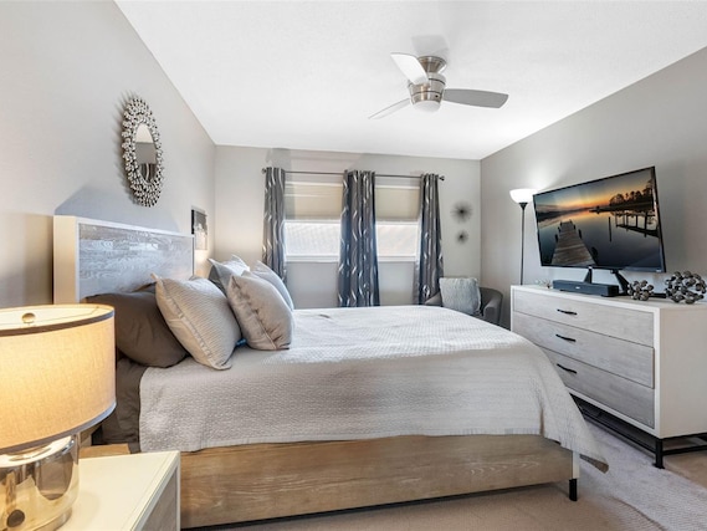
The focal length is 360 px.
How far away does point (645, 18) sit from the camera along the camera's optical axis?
191 cm

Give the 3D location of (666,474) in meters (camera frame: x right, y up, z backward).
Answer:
(1.77, -1.18, -1.94)

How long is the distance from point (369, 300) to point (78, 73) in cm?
343

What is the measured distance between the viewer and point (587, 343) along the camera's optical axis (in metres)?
2.49

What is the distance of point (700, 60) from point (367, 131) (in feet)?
8.58

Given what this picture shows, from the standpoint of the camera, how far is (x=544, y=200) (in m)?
3.20

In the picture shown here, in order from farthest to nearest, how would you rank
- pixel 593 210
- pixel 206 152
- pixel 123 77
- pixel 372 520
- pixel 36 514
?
pixel 206 152, pixel 593 210, pixel 123 77, pixel 372 520, pixel 36 514

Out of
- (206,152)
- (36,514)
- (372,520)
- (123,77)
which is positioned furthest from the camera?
(206,152)

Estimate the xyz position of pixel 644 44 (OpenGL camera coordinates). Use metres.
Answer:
(1.81, 1.38, -2.15)

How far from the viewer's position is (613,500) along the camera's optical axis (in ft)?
5.68

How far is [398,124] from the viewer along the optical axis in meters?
3.60

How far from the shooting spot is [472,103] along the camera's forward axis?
245 cm

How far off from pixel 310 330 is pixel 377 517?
1.07 meters

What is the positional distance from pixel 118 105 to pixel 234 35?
0.78m

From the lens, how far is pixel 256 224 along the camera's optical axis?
4.47 m

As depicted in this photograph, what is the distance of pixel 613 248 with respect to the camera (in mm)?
2571

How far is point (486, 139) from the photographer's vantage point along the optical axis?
4044 mm

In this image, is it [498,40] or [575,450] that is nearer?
[575,450]

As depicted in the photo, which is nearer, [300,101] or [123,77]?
[123,77]

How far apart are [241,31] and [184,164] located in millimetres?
1332

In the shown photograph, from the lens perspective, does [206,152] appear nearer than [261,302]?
No

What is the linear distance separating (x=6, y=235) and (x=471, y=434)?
1.94 m

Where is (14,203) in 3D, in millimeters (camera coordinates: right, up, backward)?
(-1124, 206, -1246)
